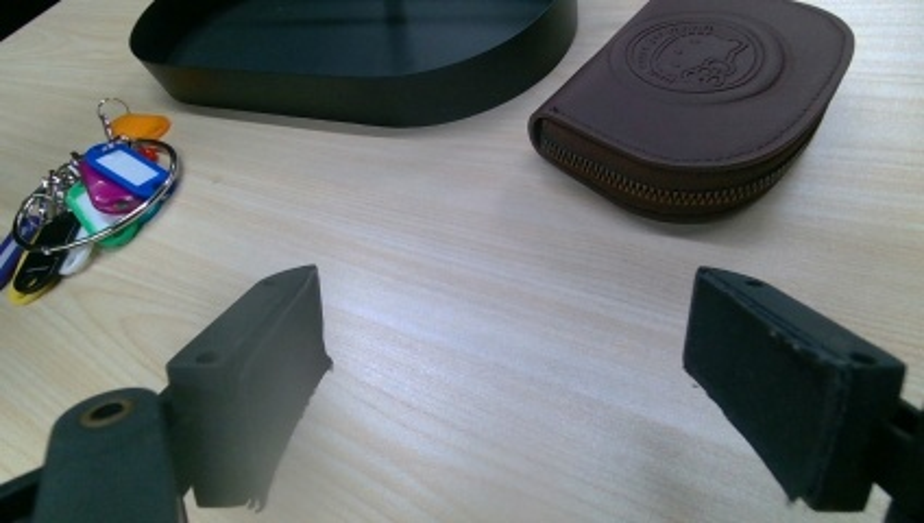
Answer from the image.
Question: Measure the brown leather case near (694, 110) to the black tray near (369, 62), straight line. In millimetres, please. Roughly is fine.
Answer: 187 millimetres.

